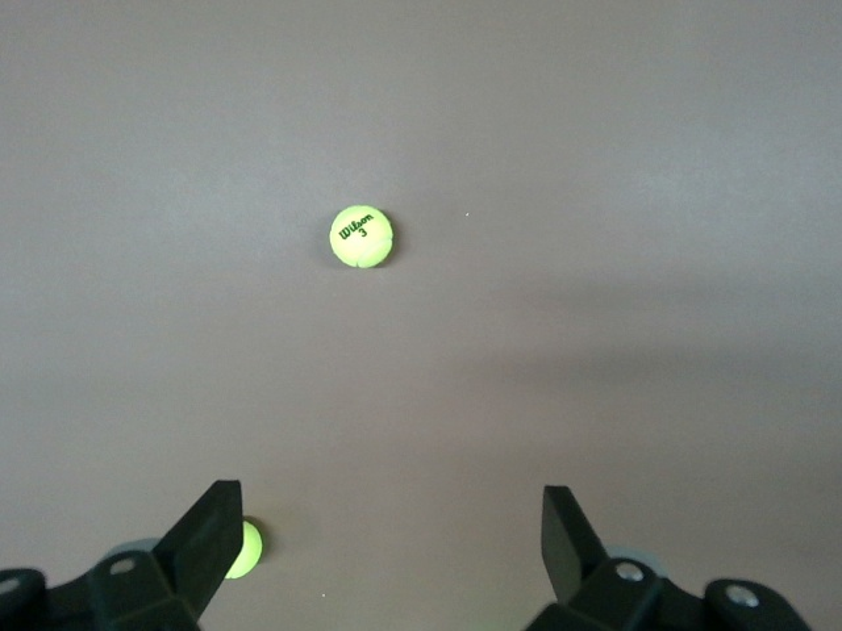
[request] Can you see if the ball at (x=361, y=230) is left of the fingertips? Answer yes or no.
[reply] Yes
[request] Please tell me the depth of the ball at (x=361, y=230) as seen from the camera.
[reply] Approx. 54.2 cm
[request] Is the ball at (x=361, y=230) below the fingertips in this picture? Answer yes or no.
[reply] No
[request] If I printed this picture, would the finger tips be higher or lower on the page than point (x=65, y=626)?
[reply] Higher
